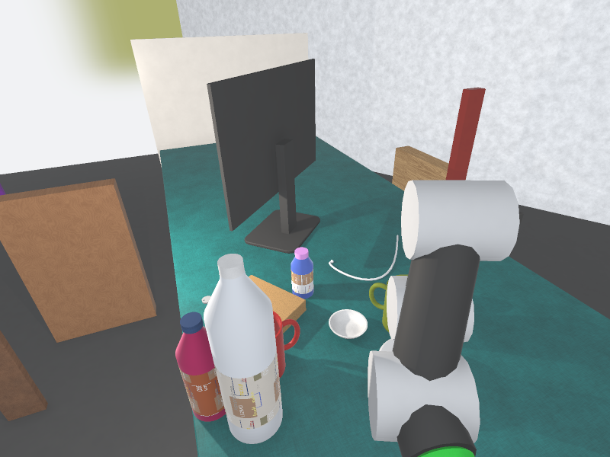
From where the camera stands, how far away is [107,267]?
1810mm

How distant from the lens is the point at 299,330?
64.7 centimetres

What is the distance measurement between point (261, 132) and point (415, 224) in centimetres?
54.5

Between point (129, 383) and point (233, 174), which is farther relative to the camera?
point (129, 383)

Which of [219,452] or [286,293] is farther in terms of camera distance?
[286,293]

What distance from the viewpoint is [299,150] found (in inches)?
41.91

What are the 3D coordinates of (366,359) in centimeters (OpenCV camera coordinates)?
(11.6, 24.8, 65.9)

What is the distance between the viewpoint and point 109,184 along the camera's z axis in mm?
1637

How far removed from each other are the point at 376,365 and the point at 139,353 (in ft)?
5.863

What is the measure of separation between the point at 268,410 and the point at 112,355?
1.672m

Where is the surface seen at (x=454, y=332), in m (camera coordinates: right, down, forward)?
(0.166, 0.116, 0.389)

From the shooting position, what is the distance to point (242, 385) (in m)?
0.461

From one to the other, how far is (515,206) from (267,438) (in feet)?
1.559

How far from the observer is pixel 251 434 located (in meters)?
0.519

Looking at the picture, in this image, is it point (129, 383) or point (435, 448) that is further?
point (129, 383)

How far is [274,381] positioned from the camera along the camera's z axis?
498 mm

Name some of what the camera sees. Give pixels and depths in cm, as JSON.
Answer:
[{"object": "bottle", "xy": [244, 353], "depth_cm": 43.1}, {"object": "monitor", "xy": [266, 148], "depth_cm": 87.9}]

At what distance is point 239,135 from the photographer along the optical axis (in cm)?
75.9
